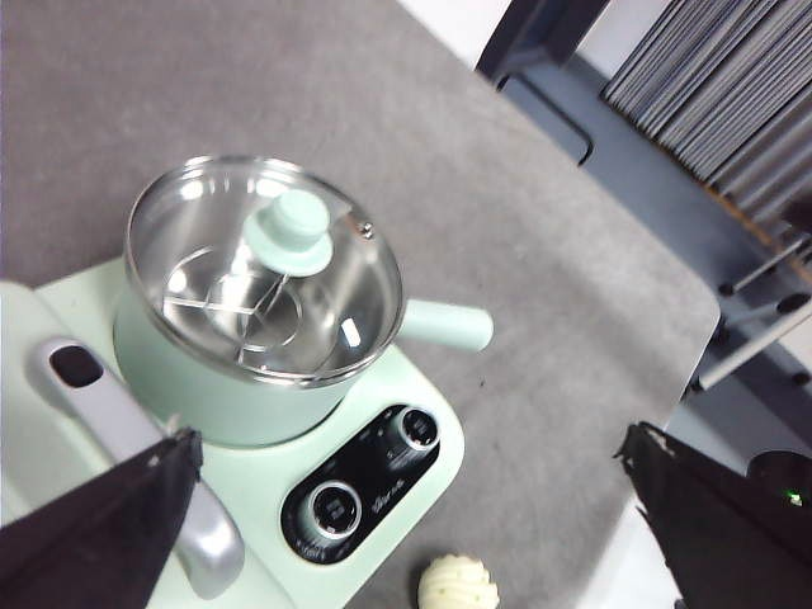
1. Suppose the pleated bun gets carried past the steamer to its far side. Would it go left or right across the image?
Left.
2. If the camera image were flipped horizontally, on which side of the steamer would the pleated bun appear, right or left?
Left.
